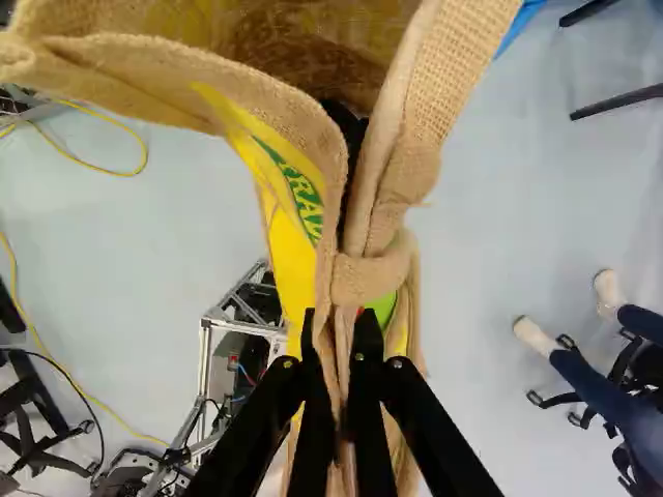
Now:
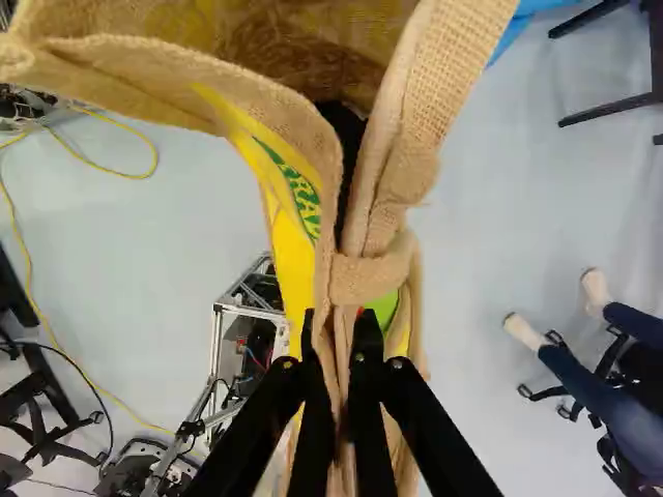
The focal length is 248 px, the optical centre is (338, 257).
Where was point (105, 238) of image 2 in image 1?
[92, 239]
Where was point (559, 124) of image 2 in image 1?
[571, 117]
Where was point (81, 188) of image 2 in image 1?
[67, 187]
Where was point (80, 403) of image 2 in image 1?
[69, 411]
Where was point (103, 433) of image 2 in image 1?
[93, 443]
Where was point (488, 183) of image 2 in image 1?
[496, 180]
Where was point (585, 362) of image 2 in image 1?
[598, 367]
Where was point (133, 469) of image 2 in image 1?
[125, 481]
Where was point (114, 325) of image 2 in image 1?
[103, 331]
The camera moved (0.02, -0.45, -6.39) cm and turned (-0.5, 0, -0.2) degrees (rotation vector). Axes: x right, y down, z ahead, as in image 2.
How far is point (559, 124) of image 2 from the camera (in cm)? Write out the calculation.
Same point in image 1: (571, 117)
Lens distortion: too large to triangulate
Depth ≈ 106.0 cm
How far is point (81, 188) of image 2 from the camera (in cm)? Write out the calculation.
Same point in image 1: (67, 187)
Lens distortion: too large to triangulate
Depth ≈ 109.8 cm
